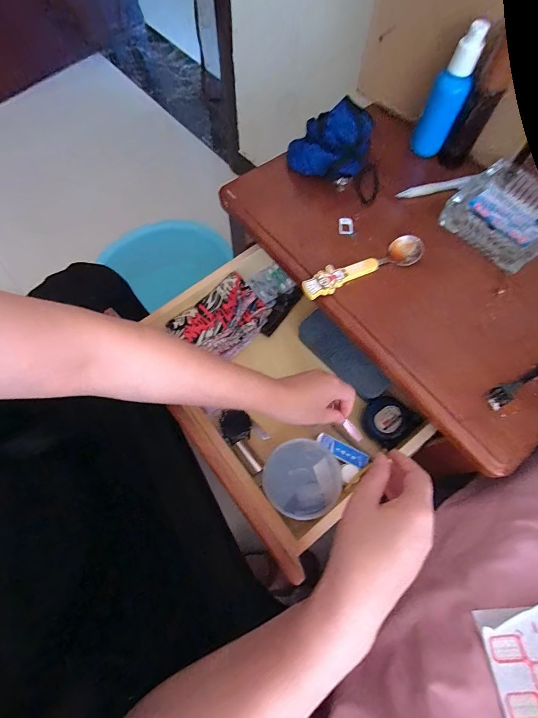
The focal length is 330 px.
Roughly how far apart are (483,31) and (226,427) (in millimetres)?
550

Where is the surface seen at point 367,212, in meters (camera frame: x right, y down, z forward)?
(0.131, -0.194, 0.451)

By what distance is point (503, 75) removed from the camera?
0.383 m

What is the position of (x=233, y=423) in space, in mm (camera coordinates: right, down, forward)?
(-53, 94, 476)

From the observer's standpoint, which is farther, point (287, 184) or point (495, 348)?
point (287, 184)

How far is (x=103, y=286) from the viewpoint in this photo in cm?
49.2

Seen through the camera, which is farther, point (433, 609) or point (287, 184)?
point (287, 184)

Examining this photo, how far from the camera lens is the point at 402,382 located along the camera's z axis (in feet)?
1.202

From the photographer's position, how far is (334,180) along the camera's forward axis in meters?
0.462

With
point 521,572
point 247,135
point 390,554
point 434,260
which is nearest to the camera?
point 390,554

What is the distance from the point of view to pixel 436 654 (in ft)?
1.018

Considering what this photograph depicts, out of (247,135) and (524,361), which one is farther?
(247,135)

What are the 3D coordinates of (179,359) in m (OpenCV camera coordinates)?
(-0.085, 0.001, 0.310)

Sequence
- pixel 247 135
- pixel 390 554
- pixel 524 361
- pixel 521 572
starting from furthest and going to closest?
pixel 247 135 → pixel 524 361 → pixel 521 572 → pixel 390 554

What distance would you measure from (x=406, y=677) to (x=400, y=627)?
45 millimetres

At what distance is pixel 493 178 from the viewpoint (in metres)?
0.453

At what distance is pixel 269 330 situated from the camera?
21.34 inches

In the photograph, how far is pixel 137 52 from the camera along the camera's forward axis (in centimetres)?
146.7

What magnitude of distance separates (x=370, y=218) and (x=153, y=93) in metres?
1.398

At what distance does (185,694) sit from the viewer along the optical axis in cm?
22.6

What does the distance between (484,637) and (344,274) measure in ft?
1.251

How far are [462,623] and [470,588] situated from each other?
0.105ft

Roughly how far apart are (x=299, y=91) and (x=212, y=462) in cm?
103.8
